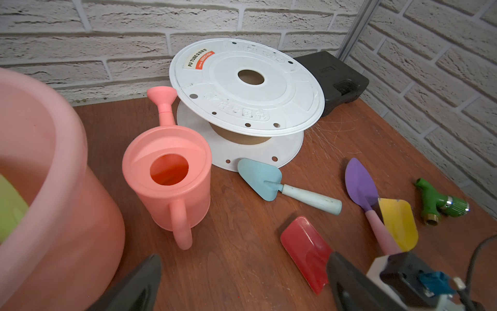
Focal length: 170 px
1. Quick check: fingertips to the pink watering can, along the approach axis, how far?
119 millimetres
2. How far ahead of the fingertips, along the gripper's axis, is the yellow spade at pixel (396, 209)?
196 millimetres
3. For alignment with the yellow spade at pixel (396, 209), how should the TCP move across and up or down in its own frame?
right: 291 millimetres, then down: 140 millimetres
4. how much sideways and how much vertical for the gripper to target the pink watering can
left: 88 millimetres, then up: 0 millimetres
